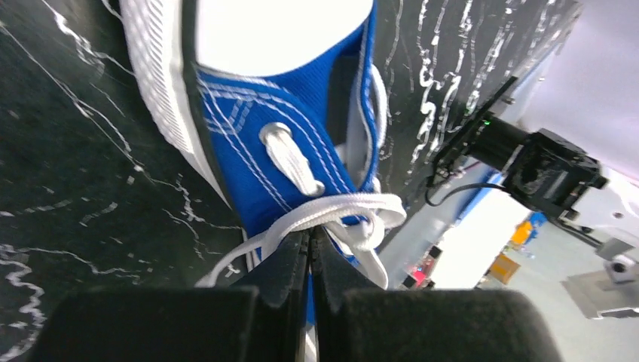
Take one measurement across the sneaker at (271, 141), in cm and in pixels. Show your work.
Actual size ≈ 7.8 cm
Endpoints: (183, 155), (385, 124)
Apparent size = sqrt((385 - 183)^2 + (155 - 124)^2) = 204 px
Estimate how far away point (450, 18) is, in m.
0.233
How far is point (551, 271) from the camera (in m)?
2.272
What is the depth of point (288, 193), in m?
0.122
